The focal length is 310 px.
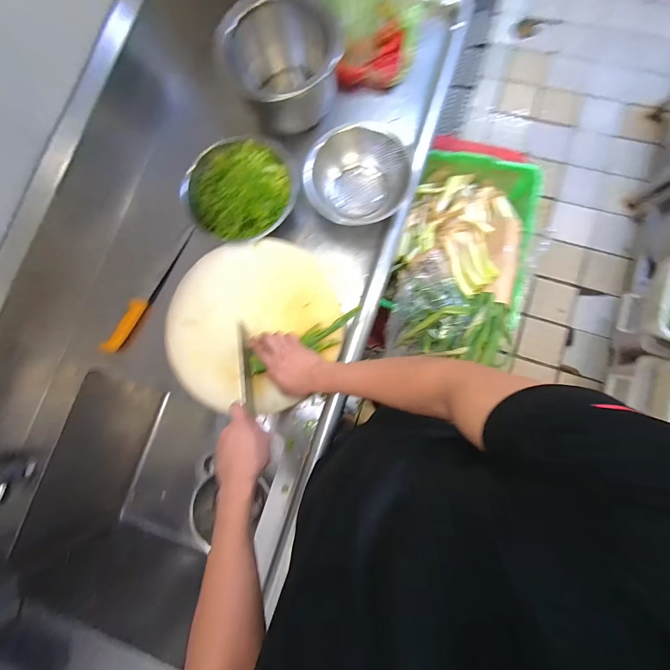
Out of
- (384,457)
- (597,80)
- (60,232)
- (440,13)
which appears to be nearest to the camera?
(384,457)

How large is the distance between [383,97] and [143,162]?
2.090 ft

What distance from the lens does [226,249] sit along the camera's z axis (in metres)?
0.652

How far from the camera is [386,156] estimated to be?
0.687 meters

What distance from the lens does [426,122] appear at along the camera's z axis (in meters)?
0.721

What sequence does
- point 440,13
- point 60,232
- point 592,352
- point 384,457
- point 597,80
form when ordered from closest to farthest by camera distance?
point 384,457 < point 60,232 < point 440,13 < point 592,352 < point 597,80

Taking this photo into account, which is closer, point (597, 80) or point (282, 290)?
point (282, 290)

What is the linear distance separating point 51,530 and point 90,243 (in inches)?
26.16

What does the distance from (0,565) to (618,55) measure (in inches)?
114.11

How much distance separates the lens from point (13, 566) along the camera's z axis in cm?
65.6

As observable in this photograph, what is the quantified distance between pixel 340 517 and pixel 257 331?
1.315 feet

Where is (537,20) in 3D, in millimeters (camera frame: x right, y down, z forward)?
(1078, -1673, 1632)

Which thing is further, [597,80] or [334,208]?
[597,80]

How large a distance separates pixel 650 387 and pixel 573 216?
0.859 meters

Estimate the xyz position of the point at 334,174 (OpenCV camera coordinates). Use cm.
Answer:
(-0.2, -35.5, 67.9)

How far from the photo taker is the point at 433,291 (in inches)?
27.52

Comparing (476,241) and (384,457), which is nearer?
(384,457)

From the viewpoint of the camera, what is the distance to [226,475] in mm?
451

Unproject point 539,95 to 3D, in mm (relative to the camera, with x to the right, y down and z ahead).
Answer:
(1030, -1208, 1545)

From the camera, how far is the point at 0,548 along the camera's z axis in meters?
0.641

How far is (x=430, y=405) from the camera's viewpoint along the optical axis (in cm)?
39.3

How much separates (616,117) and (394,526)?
208.0 centimetres

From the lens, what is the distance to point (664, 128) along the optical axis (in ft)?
4.843
